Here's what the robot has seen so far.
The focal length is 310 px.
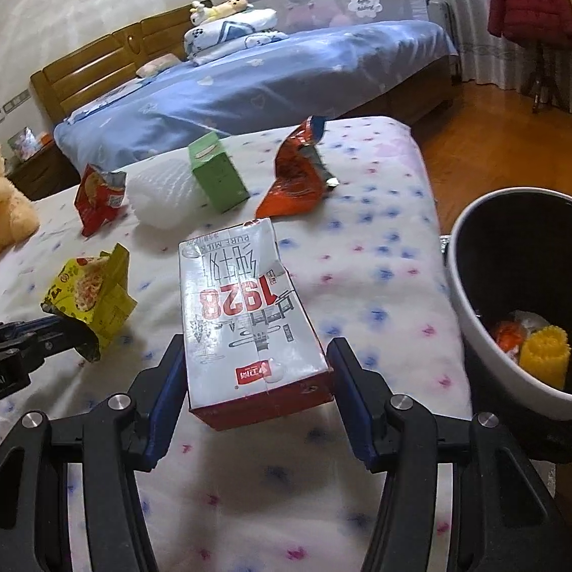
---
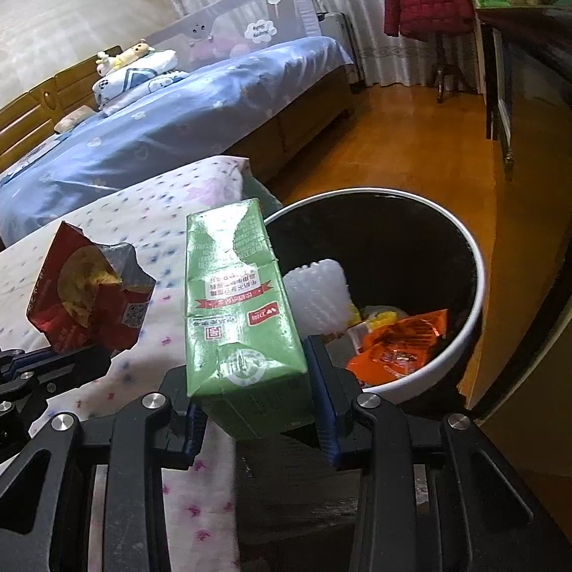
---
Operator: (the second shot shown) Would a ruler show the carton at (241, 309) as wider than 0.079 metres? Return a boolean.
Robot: False
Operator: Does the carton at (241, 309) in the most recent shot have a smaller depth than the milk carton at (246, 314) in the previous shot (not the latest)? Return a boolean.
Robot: True
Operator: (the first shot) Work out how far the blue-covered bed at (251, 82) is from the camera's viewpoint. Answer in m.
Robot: Approximately 0.653 metres.
